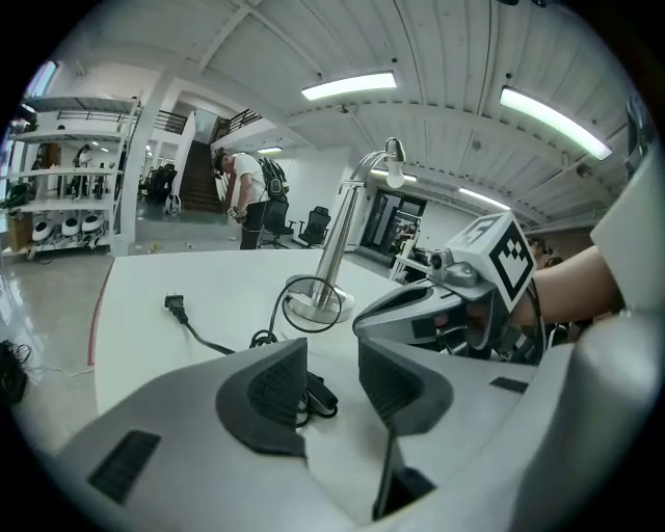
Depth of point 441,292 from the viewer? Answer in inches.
Depth: 5.1 inches.
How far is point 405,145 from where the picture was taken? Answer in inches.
It's about 100.4 inches away.
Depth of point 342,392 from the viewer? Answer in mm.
About 148 millimeters.
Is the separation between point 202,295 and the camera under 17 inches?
Yes
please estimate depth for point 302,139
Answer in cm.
Roughly 311.8 centimeters.
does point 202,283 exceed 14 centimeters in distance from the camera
Yes
